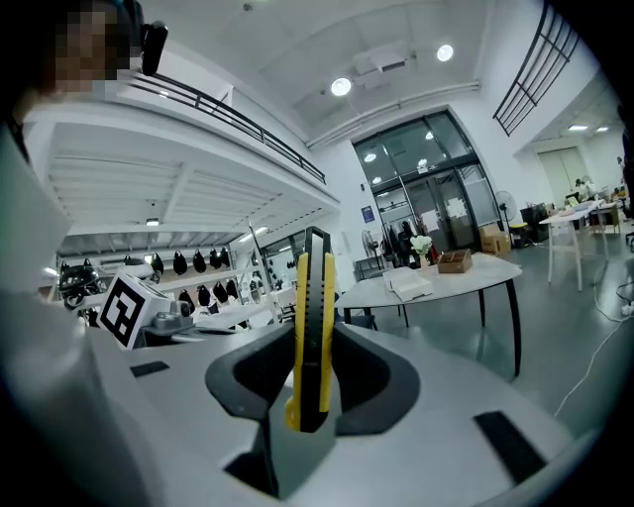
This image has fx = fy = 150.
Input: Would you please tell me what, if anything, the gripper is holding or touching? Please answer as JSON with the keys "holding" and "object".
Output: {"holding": true, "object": "yellow and black utility knife"}
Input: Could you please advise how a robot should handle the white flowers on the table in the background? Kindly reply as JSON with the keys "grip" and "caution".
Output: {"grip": "hold the container at the base of the flowers gently and keep it upright", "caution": "avoid squeezing or knocking the blooms, and move slowly in case there is water inside"}
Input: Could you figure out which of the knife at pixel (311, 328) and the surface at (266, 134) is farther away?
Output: The surface at (266, 134)
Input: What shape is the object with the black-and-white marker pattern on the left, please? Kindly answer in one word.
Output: Cube
